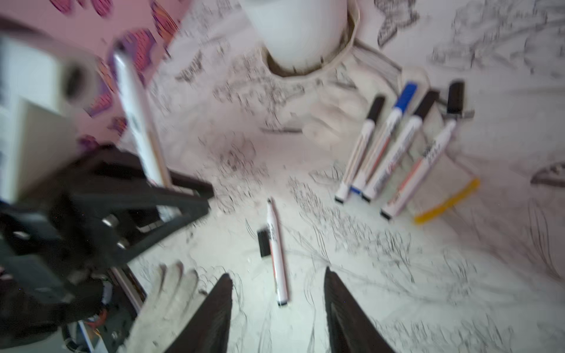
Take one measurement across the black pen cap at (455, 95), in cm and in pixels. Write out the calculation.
True size ≈ 3.8 cm
Edges: (454, 113), (457, 80)
Size in pixels = √((457 − 454)² + (113 − 80)²) = 33 px
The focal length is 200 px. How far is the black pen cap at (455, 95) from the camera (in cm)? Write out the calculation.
Depth = focal length × true size ÷ size in pixels = 200 × 3.8 ÷ 33 = 23.0 cm
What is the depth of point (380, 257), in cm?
22.3
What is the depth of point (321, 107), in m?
0.293
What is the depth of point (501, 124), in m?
0.209
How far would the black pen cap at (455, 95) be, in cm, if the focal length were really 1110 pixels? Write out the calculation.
Depth = focal length × true size ÷ size in pixels = 1110 × 3.8 ÷ 33 = 127.8 cm
